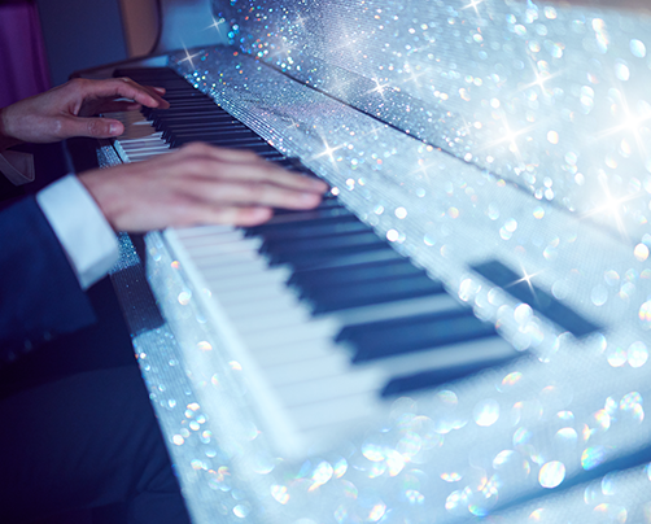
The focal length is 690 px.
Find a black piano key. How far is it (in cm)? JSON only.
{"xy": [413, 333], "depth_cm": 40.0}
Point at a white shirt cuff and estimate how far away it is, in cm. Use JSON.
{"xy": [79, 228], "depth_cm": 48.7}
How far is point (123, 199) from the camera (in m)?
0.51
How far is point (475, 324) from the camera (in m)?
0.40
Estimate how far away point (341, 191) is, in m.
0.54
